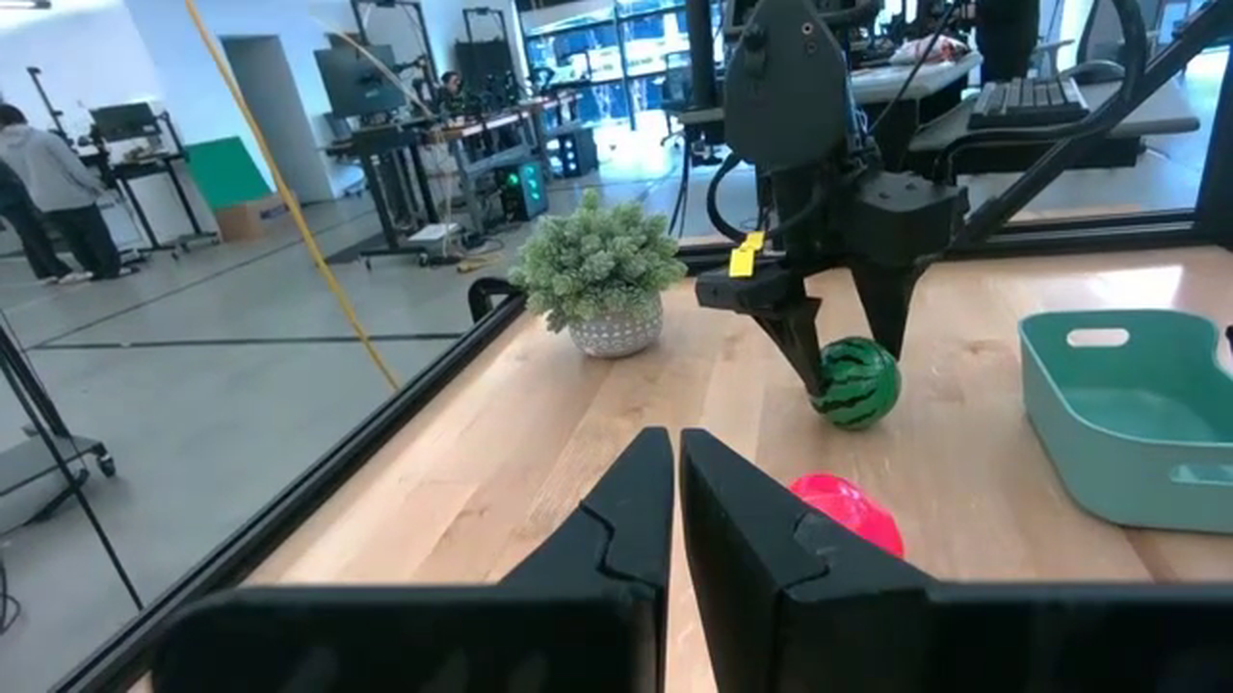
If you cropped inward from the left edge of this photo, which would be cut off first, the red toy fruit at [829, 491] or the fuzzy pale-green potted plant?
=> the fuzzy pale-green potted plant
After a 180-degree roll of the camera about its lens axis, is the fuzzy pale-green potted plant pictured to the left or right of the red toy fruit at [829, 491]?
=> right
